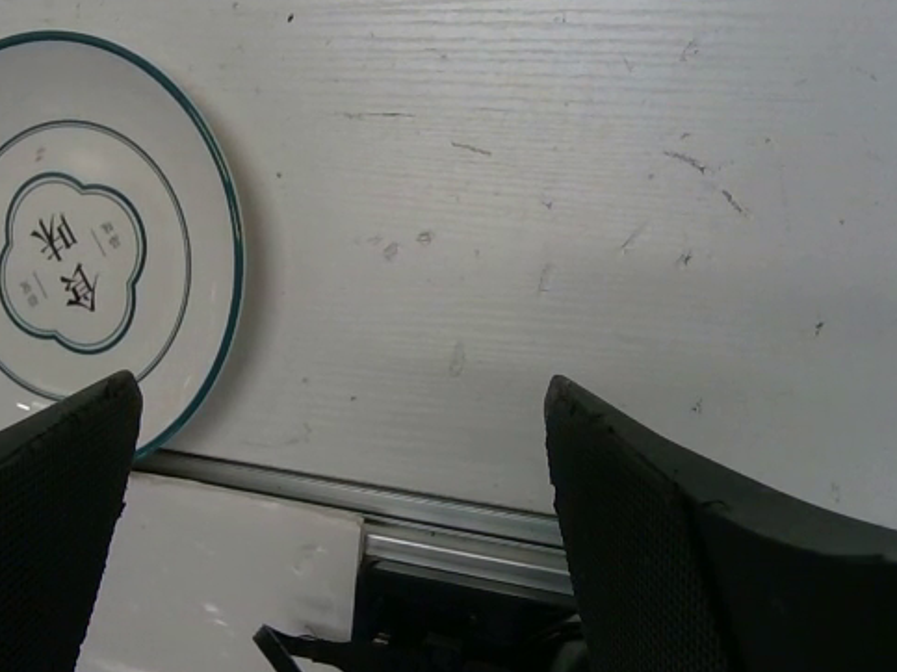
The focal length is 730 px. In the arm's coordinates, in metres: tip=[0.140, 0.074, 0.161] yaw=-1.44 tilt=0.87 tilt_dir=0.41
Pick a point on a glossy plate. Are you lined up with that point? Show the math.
Glossy plate: pixel (62, 223)
Going straight down, the gripper lands at: (468, 329)
Error right in the image ≈ -0.192 m
Error up in the image ≈ 0.043 m
Image right, in the arm's axes = (cos(yaw), sin(yaw)) = (cos(-1.44), sin(-1.44)) = (0.130, -0.991)
Image up, in the arm's axes = (-sin(yaw), cos(yaw)) = (0.991, 0.130)
Move = error right * image right + error up * image up = -0.192 * (0.130, -0.991) + 0.043 * (0.991, 0.130) = (0.018, 0.196) m
New position = tip + move = (0.140, 0.074) + (0.018, 0.196) = (0.158, 0.270) m
Distance to move = sqrt(0.018^2 + 0.196^2) = 0.197 m
Lined up (within 0.02 m)? 0.197 >= 0.02, so no
